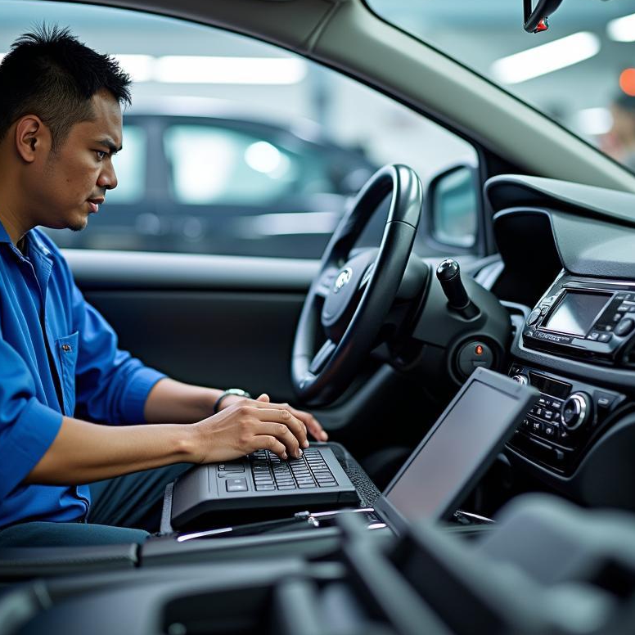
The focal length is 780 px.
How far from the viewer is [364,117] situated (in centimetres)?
1258

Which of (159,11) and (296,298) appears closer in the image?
(159,11)

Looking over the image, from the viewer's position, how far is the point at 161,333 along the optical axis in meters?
2.16

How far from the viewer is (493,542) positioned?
620 millimetres

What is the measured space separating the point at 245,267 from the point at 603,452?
127cm

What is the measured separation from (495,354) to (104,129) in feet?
2.84

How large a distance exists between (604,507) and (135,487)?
0.93 m

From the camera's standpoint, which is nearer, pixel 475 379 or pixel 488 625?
pixel 488 625

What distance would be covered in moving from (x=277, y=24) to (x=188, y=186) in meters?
3.83

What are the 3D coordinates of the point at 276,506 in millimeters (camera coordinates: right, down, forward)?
(-63, 288, 1203)

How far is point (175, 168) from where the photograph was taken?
549 centimetres

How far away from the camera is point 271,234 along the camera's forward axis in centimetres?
581

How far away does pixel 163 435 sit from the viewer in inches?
50.9

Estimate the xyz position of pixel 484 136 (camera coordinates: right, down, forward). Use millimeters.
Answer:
(392, -425, 1821)

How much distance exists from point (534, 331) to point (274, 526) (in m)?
0.62

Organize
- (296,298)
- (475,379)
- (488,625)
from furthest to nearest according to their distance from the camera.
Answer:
(296,298)
(475,379)
(488,625)

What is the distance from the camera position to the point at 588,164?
1756mm

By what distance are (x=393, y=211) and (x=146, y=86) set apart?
423 inches

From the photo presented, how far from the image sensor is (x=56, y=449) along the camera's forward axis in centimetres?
114

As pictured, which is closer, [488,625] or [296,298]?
[488,625]

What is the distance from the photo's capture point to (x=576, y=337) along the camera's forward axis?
1.31m

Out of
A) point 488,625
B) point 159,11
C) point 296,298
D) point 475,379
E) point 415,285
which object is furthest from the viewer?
point 296,298

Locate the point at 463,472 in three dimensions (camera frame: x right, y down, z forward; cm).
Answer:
(19, 20, 102)
